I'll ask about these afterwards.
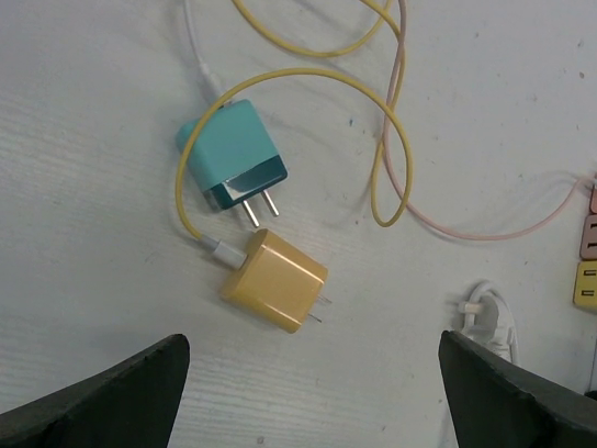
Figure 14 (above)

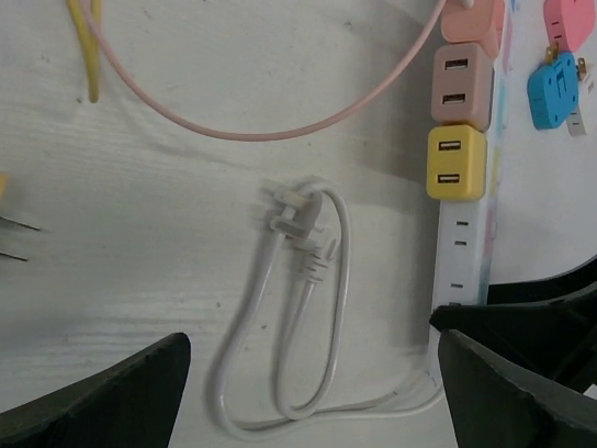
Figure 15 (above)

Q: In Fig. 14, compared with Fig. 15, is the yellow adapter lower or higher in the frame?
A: Lower.
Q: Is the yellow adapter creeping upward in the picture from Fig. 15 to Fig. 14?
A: No.
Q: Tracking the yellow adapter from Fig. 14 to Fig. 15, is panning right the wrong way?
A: No.
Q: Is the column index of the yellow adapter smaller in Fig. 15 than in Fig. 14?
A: No.
